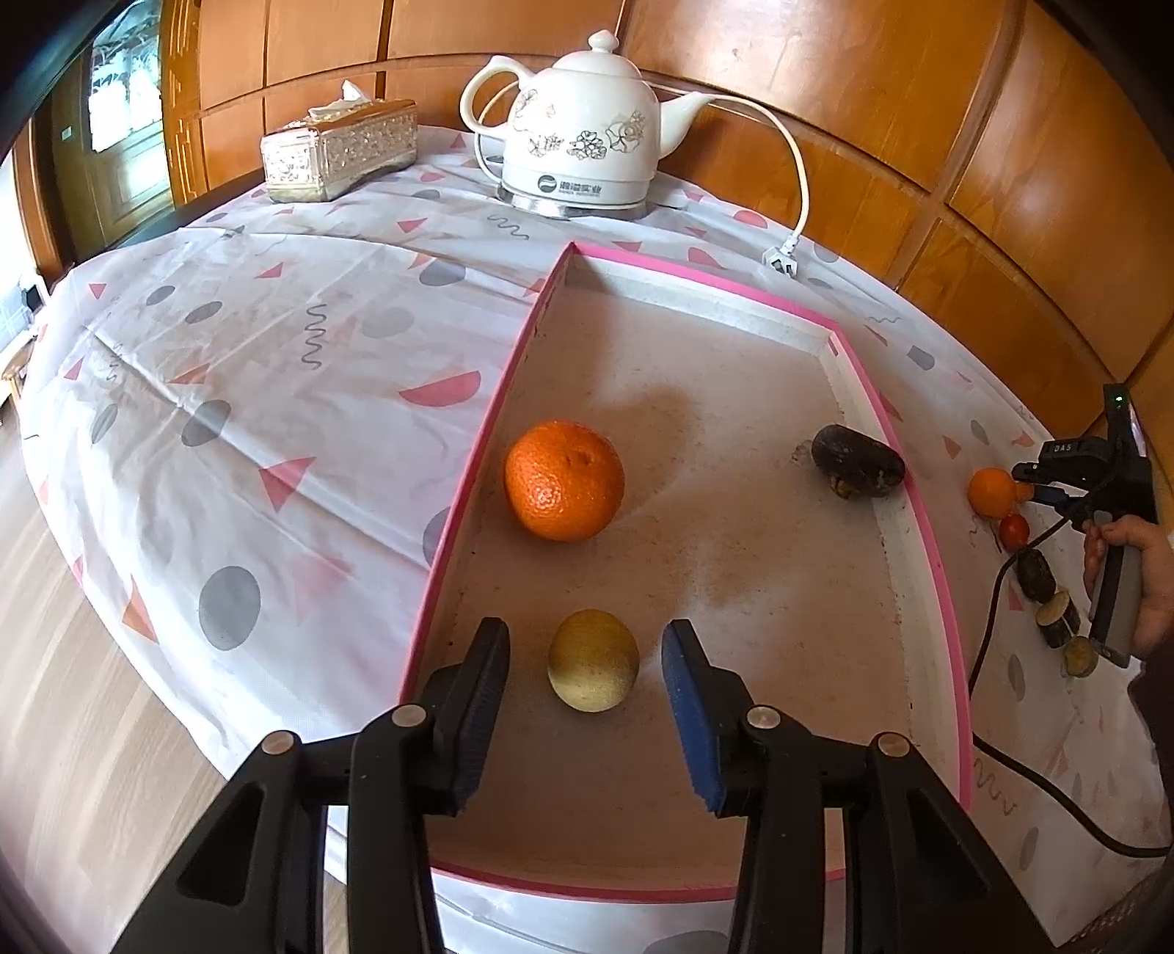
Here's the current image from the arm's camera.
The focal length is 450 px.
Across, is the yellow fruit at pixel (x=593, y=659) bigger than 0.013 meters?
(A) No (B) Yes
B
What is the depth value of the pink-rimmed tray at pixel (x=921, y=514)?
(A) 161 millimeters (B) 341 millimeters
A
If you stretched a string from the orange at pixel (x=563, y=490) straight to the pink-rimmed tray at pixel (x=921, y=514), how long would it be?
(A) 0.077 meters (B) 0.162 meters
B
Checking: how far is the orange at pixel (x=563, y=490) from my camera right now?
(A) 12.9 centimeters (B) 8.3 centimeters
A
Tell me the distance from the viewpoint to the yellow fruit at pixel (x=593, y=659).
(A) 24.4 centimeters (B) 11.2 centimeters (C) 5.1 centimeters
B
